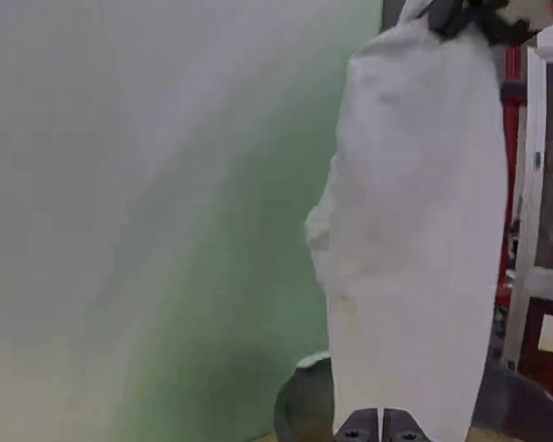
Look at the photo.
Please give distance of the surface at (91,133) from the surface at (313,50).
approx 37.9 centimetres
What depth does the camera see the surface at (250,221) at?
That's 53.9 centimetres.
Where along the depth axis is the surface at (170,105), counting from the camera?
Approximately 45.9 centimetres.
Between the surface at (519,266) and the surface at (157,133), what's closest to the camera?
The surface at (157,133) is in front.
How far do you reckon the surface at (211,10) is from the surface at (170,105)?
It's about 15.4 centimetres.
